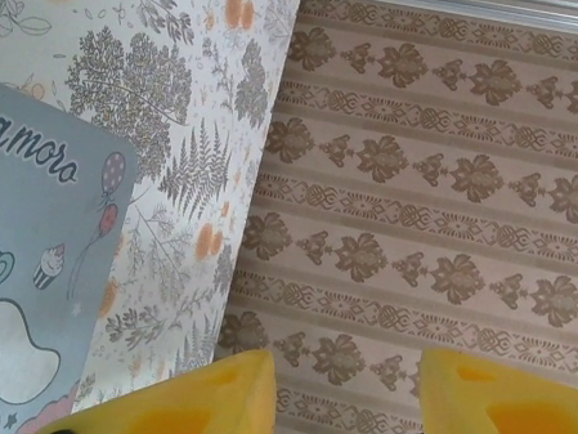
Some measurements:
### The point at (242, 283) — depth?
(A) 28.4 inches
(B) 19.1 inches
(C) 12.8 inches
A

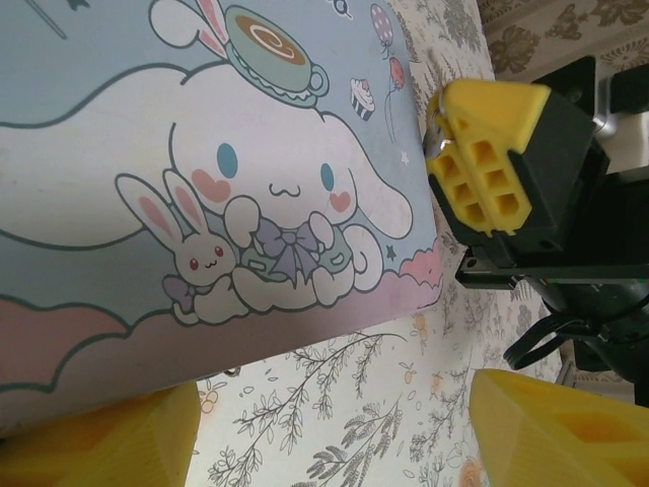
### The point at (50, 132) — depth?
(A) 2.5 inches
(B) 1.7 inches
A

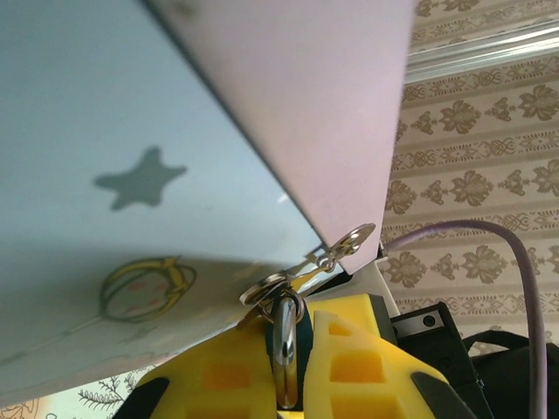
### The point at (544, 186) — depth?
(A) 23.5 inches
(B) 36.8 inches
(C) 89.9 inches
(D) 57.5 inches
A

